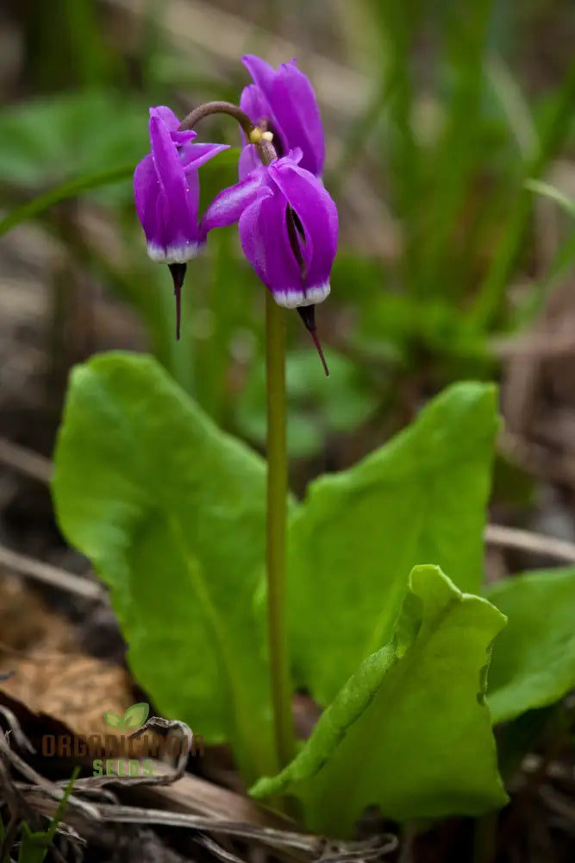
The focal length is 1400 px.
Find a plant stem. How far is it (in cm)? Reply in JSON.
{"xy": [276, 530], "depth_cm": 17.4}
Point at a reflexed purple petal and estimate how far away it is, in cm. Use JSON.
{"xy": [309, 219], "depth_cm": 15.1}
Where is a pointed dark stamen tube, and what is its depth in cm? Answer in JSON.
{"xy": [178, 292], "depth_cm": 15.5}
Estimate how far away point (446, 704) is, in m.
0.174
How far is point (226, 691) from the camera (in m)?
0.203
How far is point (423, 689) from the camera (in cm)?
17.4
